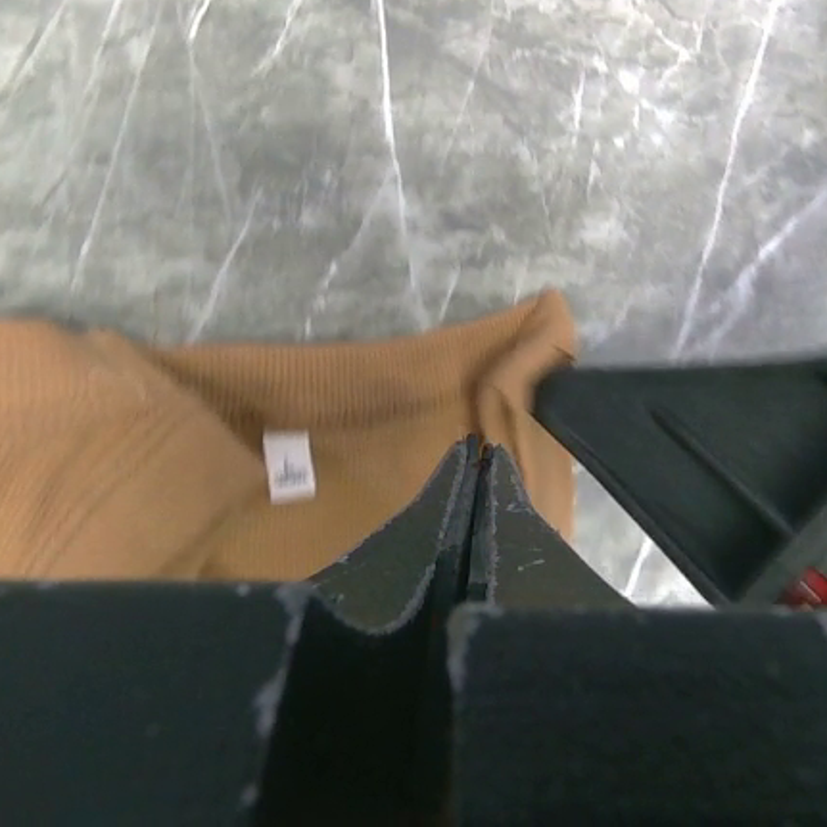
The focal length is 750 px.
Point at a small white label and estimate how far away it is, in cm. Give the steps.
Location: (288, 448)
Endpoints: (284, 433), (295, 499)
Span in the image = sqrt((295 - 284)^2 + (499 - 433)^2) = 67 px
True span: about 1.7 cm
Depth = focal length * true span / span in the image = 750 * 1.7 / 67 = 19.0 cm
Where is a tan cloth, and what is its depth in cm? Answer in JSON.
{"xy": [96, 453], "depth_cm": 15.4}
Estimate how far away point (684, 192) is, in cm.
26.3
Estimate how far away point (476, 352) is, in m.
0.219
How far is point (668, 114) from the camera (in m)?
0.251
